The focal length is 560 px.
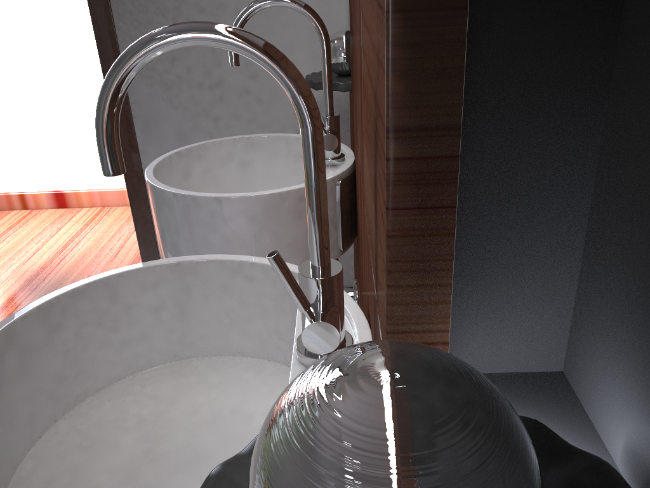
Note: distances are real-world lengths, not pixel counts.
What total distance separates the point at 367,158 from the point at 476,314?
23 centimetres

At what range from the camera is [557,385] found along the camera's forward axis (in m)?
0.36

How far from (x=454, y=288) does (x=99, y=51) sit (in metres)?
1.44

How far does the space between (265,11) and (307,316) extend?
1.17 meters

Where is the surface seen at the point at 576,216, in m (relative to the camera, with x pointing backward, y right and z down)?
(-0.32, 0.14, -0.02)

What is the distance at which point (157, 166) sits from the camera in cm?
114

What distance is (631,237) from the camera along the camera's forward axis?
0.90 feet

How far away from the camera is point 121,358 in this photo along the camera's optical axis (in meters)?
0.75

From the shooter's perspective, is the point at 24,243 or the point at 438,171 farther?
the point at 24,243

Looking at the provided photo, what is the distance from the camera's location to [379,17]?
12.4 inches

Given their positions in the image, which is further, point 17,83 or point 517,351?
point 17,83

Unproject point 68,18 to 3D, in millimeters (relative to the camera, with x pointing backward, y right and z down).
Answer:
(-2946, -1344, -1181)

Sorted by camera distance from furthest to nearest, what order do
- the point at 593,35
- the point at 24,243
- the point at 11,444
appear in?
the point at 24,243, the point at 11,444, the point at 593,35

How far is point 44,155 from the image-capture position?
327 cm

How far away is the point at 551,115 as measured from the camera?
0.30 meters

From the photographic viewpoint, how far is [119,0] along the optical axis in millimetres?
1441

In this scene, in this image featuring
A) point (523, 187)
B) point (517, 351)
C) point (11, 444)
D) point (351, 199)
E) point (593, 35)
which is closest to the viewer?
point (593, 35)

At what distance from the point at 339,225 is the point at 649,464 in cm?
81

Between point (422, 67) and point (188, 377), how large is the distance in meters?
0.59

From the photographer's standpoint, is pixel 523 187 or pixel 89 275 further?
pixel 89 275

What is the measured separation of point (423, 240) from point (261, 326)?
472 millimetres

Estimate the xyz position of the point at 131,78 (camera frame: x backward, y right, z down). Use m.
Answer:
(-0.44, -0.15, -0.13)

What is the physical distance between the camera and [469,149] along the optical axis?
1.01 feet
